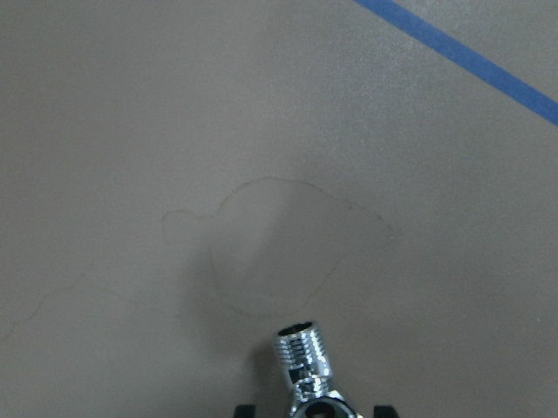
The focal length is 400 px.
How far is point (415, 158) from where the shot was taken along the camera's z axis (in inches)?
7.63

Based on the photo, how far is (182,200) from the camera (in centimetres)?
19.1

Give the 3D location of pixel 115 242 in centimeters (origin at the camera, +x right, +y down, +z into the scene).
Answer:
(-7.7, 1.7, 18.9)

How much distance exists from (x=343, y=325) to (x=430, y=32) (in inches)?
5.84

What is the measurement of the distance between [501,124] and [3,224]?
0.797 ft

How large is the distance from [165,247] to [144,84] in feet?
0.26

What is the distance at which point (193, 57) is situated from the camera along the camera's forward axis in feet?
0.64

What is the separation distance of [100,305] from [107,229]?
0.04 metres

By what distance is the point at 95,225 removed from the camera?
19.0 centimetres

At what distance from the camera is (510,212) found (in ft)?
0.64

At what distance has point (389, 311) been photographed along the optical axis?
0.19 m

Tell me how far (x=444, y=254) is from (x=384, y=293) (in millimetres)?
34

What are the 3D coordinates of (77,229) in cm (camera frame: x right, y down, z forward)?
(-9.5, 1.0, 18.9)

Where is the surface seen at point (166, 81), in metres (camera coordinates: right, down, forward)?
(-0.054, -0.061, 0.194)

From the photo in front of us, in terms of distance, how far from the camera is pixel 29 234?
7.43 inches

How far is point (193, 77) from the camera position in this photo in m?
0.19

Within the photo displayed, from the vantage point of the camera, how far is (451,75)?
0.643ft

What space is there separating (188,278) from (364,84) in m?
0.12
